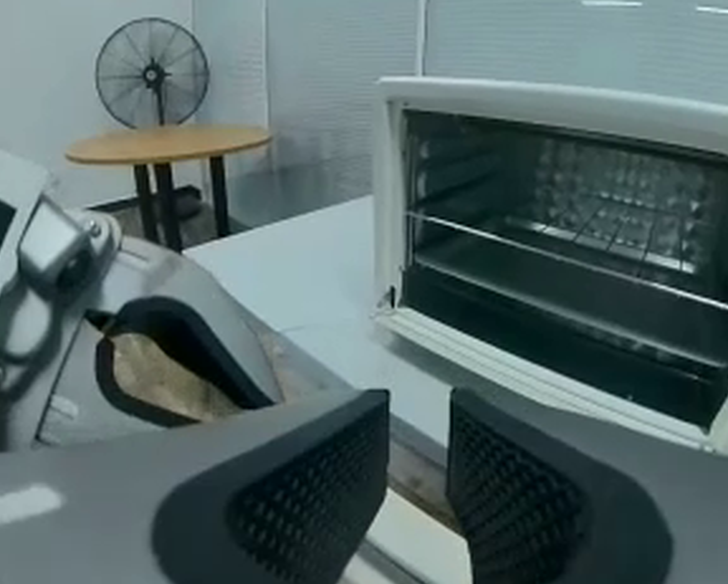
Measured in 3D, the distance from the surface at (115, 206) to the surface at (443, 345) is 325.5 cm.
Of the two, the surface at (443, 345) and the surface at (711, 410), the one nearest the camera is the surface at (711, 410).
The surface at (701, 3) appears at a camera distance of 54.2 cm.
